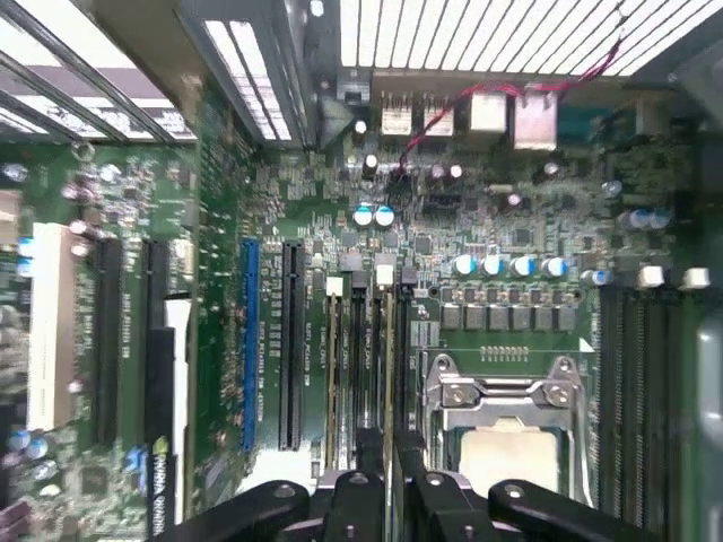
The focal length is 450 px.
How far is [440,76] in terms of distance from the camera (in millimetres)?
173

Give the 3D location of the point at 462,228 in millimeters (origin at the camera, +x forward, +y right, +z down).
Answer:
(204, 47, -22)

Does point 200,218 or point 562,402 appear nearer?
point 200,218

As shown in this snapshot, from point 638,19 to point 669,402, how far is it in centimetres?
16.2

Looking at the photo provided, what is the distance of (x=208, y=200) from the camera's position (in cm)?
13.7

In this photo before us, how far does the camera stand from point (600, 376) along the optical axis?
204 mm

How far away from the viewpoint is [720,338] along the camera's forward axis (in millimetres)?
201

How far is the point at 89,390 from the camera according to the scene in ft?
0.64

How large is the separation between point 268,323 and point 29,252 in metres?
0.11

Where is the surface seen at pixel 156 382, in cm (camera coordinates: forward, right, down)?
(13.0, -5.9, 3.1)

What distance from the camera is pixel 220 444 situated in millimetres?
155

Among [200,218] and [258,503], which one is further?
[200,218]

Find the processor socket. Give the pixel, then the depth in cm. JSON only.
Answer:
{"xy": [503, 418], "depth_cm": 19.7}

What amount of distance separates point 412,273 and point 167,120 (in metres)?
0.12

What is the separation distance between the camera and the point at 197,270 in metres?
0.13

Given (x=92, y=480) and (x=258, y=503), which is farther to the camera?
(x=92, y=480)

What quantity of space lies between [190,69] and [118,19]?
0.99 inches

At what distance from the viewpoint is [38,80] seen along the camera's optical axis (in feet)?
0.46
